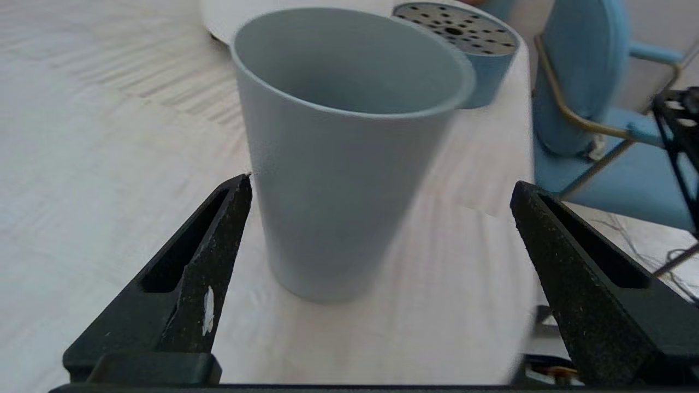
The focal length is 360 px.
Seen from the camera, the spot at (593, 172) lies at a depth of 78.1 centimeters.
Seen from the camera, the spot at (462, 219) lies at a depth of 23.9 centimeters.
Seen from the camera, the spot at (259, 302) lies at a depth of 17.8 centimeters.
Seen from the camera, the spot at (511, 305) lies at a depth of 19.3 centimeters.
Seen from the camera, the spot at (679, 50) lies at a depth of 106.3 centimeters.
